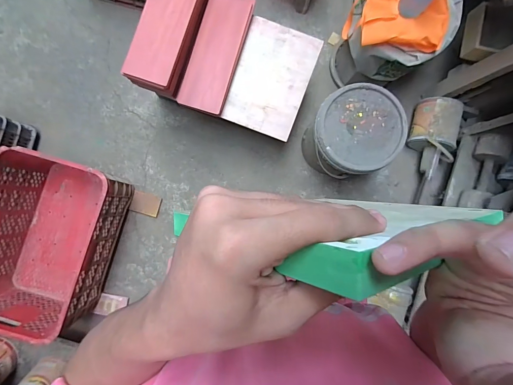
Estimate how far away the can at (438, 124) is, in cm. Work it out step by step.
Endpoints: (410, 125), (460, 124)
Physical size ≈ 22.4 cm
Size in pixels = √((460 − 410)² + (125 − 124)²) = 50 px
Focal length ≈ 300 px
Distance = focal length × physical size ÷ size in pixels = 300 × 22.4 ÷ 50 = 134.4 cm
